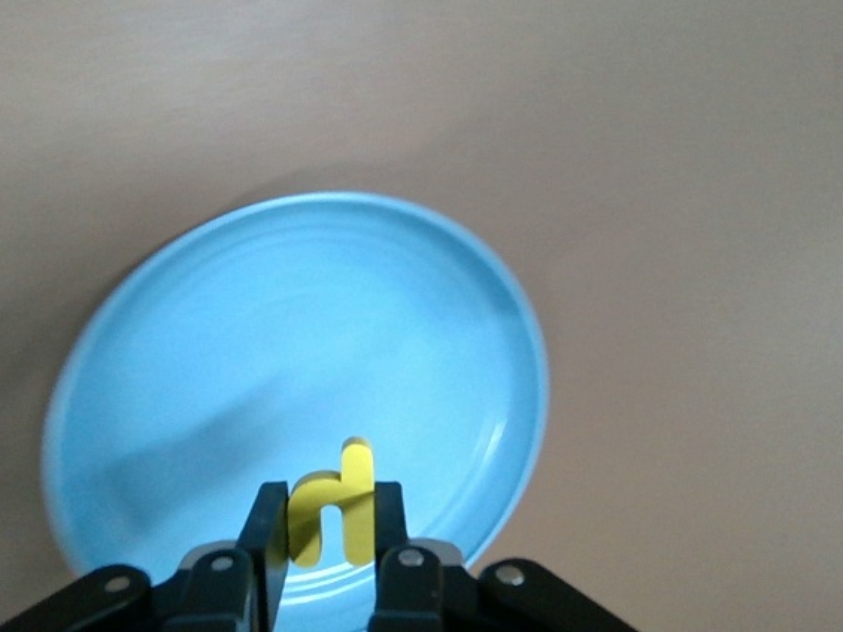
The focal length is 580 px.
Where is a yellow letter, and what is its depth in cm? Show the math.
Location: (351, 488)
Edges: (288, 502), (373, 502)
Span in the image = 373 - 288 = 85 px
Physical span ≈ 2.2 cm
Distance = focal length · physical span / span in the image = 580 · 2.2 / 85 = 15.0 cm
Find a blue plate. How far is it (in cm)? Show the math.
Location: (311, 321)
Edges: (51, 400), (545, 366)
Span in the image = √((545 - 51)² + (400 - 366)²) = 495 px
Physical span ≈ 18.9 cm
Distance = focal length · physical span / span in the image = 580 · 18.9 / 495 = 22.1 cm
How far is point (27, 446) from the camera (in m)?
0.211
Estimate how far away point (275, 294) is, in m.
0.224
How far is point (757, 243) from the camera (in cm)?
30.8
